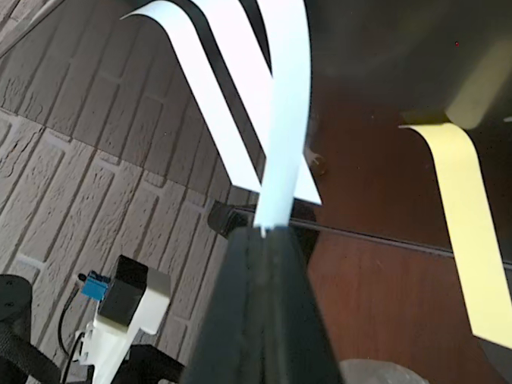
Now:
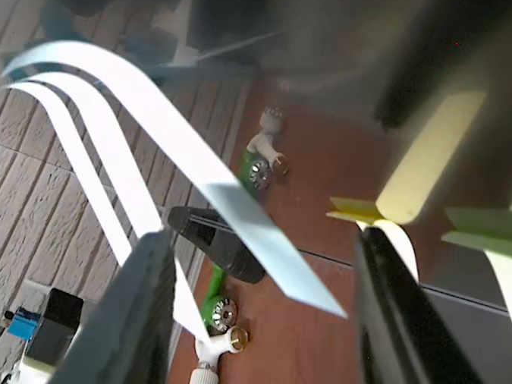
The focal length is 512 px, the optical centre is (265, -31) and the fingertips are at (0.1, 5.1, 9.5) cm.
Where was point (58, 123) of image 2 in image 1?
[178, 40]
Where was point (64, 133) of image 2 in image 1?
[184, 49]
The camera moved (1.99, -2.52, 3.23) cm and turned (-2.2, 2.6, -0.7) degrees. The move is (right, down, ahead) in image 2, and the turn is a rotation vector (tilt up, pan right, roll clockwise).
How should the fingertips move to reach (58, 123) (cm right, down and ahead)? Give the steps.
Same point in image 1: (178, 40)
Lens distortion: small
Without the rotation = (178, 40) rotated by (2.2, -2.6, 0.7) degrees = (154, 19)
Disparity in y = 19 - 123 = -104 px
Pixels from centre = 19 - (-31) = 50 px
Depth = (focal length * move down - pixels from centre * move ahead) / disparity = (512 * (-2.52) - 50 * 3.23) / (-104) = (-1290.24 - 161.5) / (-104) = -1451.74 / (-104) = 14.0 cm
Right of the camera: about -5.6 cm
Down from the camera: about 3.9 cm
Offset = (right, down, depth) - fingertips = (-5.6, 3.9, 14.0) - (0.1, 5.1, 9.5) = (-5.7, -1.2, 4.5) cm
Between the fingers? no
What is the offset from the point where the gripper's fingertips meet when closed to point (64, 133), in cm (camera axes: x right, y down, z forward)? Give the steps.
Same point in image 1: (184, 49)
Lens distortion: small
Without the rotation = (184, 49) rotated by (2.2, -2.6, 0.7) degrees = (160, 28)
Disparity in y = 28 - 133 = -105 px
Pixels from centre = 28 - (-31) = 59 px
Depth = (focal length * move down - pixels from centre * move ahead) / disparity = (512 * (-2.52) - 59 * 3.23) / (-105) = (-1290.24 - 190.57) / (-105) = -1480.81 / (-105) = 14.1 cm
Right of the camera: about -5.5 cm
Down from the camera: about 4.2 cm
Offset = (right, down, depth) - fingertips = (-5.5, 4.2, 14.1) - (0.1, 5.1, 9.5) = (-5.6, -0.9, 4.6) cm
Between the fingers? no
